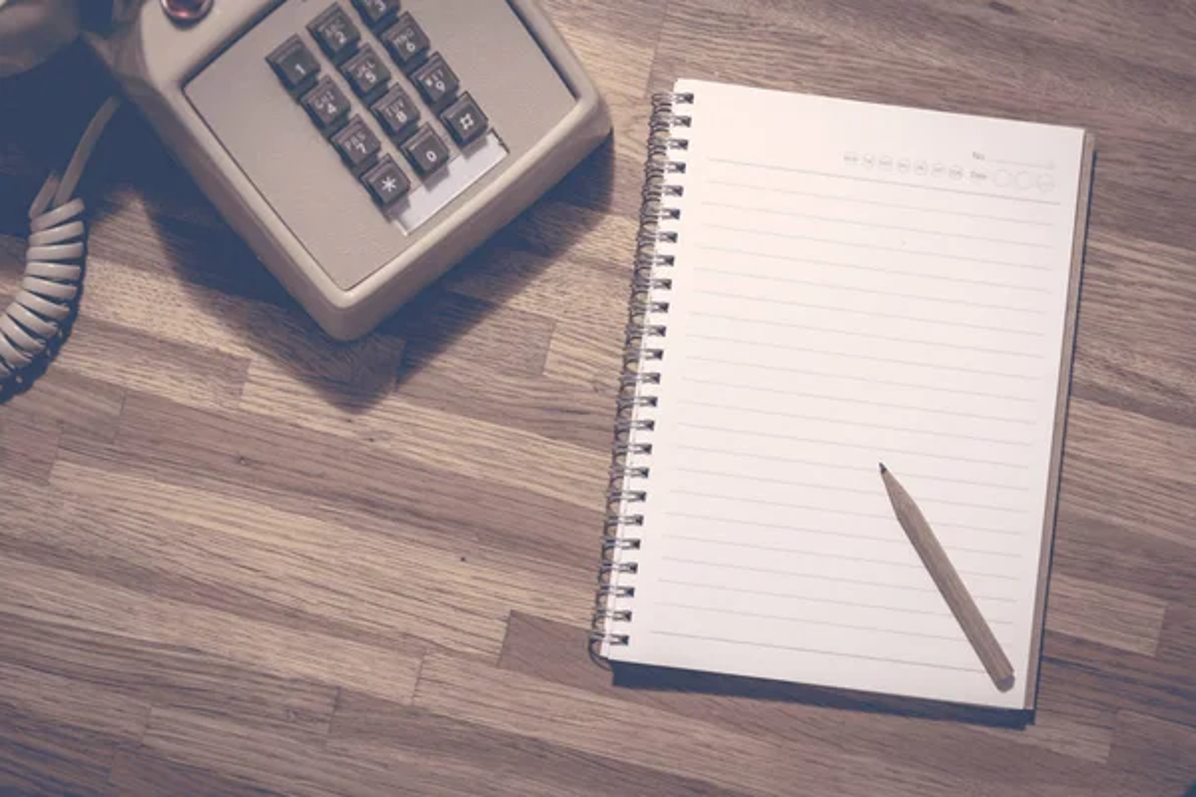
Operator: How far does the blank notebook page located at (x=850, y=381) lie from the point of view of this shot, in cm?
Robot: 59.8 centimeters
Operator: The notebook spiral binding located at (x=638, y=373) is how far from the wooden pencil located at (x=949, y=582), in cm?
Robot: 13.4 centimeters
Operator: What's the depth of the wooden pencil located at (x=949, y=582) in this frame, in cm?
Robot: 59.5 centimeters
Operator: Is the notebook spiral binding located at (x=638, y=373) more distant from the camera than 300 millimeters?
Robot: yes
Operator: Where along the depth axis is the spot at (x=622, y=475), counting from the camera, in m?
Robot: 0.598 meters
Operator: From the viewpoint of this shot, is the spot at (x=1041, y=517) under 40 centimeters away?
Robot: no
